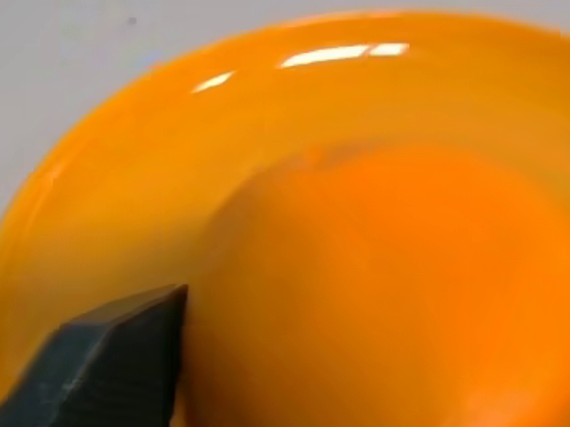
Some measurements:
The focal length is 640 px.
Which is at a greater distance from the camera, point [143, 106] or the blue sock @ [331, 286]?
I'd need a view that shows the blue sock, and this one doesn't.

